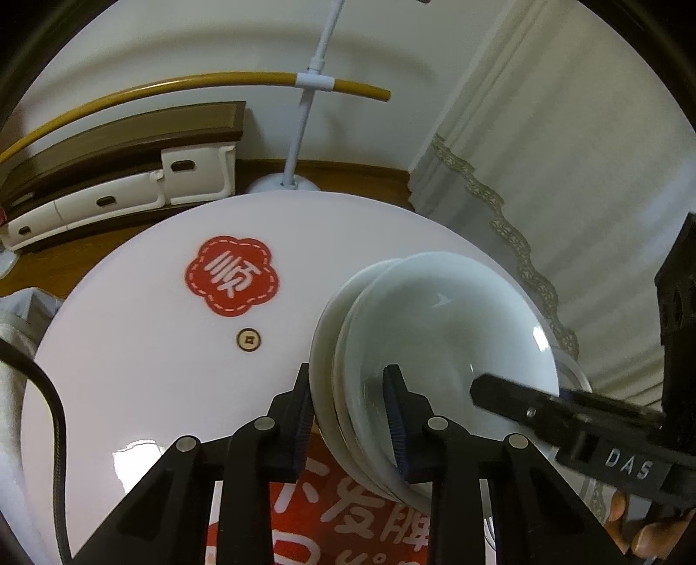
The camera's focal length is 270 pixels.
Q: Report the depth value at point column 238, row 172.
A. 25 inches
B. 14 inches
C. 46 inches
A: C. 46 inches
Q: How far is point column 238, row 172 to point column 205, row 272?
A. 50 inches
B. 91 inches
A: A. 50 inches
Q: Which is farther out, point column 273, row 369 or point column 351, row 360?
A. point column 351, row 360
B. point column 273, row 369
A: B. point column 273, row 369
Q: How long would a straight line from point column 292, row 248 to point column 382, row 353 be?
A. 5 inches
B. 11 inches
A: A. 5 inches
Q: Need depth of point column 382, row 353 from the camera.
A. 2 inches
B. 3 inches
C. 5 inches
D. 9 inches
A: C. 5 inches
